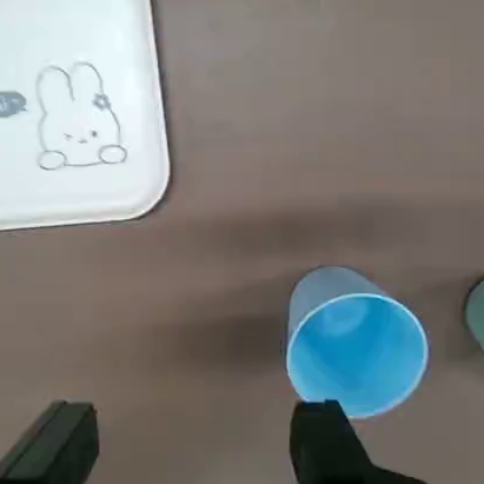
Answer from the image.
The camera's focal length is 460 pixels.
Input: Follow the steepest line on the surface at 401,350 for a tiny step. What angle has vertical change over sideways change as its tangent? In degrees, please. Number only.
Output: 82
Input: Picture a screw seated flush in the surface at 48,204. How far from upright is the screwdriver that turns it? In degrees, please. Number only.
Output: 6
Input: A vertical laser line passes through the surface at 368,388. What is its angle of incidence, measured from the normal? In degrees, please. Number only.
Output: 80
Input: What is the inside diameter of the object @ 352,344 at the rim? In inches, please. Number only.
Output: 2.7
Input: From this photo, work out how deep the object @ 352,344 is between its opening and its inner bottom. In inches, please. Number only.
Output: 3.0
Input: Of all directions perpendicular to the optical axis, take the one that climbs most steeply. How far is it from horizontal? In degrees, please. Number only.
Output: 14
